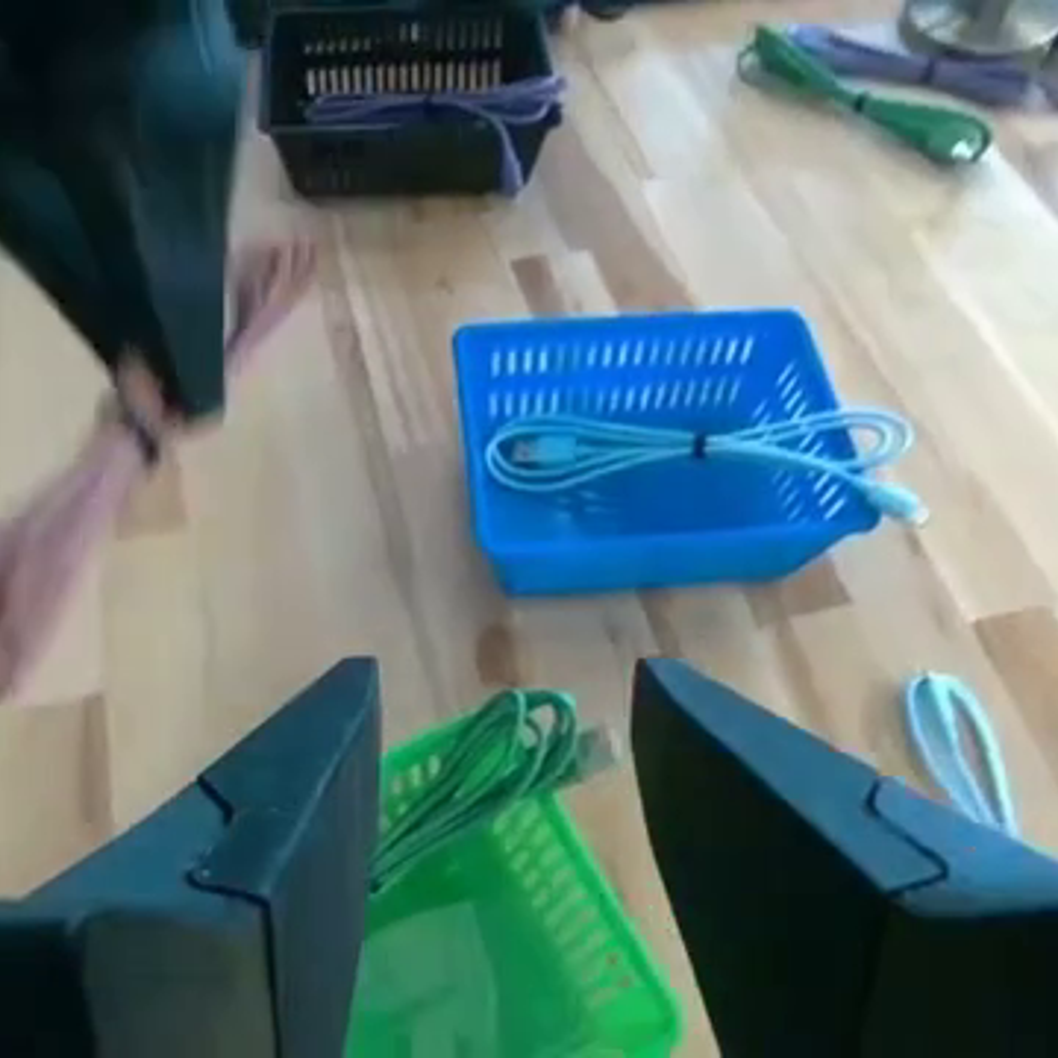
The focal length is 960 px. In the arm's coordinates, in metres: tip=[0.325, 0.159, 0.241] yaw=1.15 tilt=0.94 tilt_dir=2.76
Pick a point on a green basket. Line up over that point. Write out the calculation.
Green basket: pixel (506, 965)
Going straight down, the gripper lands at: (498, 1000)
Error right in the image ≈ 0.003 m
Error up in the image ≈ 0.010 m
Image right, in the arm's axes = (cos(yaw), sin(yaw)) = (cos(1.15), sin(1.15)) = (0.408, 0.913)
Image up, in the arm's axes = (-sin(yaw), cos(yaw)) = (-0.913, 0.408)
Move = error right × image right + error up × image up = 0.003 × (0.408, 0.913) + 0.010 × (-0.913, 0.408) = (-0.008, 0.007) m
New position = tip + move = (0.325, 0.159) + (-0.008, 0.007) = (0.317, 0.166) m
Distance to move = √((-0.008)² + 0.007²) = 0.011 m
Already lined up (within 0.02 m)? 0.011 < 0.02, so yes
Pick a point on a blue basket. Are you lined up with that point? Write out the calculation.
Blue basket: pixel (721, 380)
Going straight down, the gripper lands at: (498, 1000)
Error right in the image ≈ 0.113 m
Error up in the image ≈ 0.257 m
Image right, in the arm's axes = (cos(yaw), sin(yaw)) = (cos(1.15), sin(1.15)) = (0.408, 0.913)
Image up, in the arm's axes = (-sin(yaw), cos(yaw)) = (-0.913, 0.408)
Move = error right × image right + error up × image up = 0.113 × (0.408, 0.913) + 0.257 × (-0.913, 0.408) = (-0.189, 0.208) m
New position = tip + move = (0.325, 0.159) + (-0.189, 0.208) = (0.136, 0.367) m
Distance to move = √((-0.189)² + 0.208²) = 0.281 m
Lined up (within 0.02 m)? 0.281 ≥ 0.02, so no
